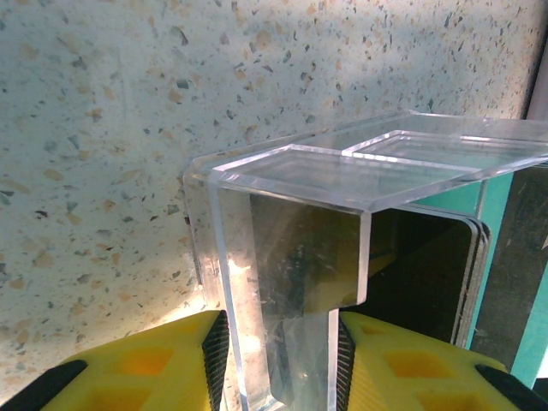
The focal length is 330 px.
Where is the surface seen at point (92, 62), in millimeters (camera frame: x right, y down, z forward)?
(-37, -30, 68)

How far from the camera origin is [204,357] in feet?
0.222

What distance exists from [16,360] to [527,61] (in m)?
0.253

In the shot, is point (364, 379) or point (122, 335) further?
point (122, 335)

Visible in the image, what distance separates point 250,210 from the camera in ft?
0.278

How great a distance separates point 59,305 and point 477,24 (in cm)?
18.6

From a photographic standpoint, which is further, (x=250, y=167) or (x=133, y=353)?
(x=250, y=167)

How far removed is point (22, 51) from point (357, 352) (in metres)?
0.086

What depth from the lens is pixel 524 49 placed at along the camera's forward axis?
0.575 ft

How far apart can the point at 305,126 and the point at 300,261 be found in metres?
0.047

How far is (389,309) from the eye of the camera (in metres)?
0.083

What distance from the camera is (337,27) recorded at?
3.99 inches

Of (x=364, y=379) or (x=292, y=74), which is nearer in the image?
(x=364, y=379)

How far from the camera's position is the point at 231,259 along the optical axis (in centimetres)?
9.7

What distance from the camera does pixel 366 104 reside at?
0.389 feet

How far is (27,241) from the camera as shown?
0.071 meters

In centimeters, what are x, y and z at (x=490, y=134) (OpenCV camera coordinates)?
(7.0, -2.3, 10.8)
